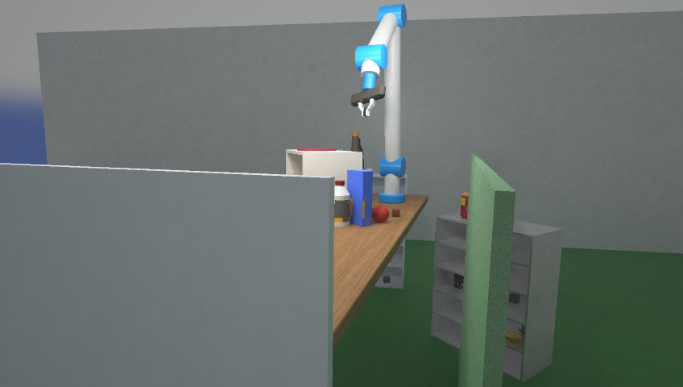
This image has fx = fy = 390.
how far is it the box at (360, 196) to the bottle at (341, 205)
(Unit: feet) 0.2 feet.
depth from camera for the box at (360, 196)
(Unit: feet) 4.0 feet.
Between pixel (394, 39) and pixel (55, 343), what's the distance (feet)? 4.7 feet.
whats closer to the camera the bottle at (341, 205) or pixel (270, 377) Pixel (270, 377).
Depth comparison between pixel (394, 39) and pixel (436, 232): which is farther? Pixel (436, 232).
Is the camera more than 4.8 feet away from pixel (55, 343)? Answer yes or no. No.
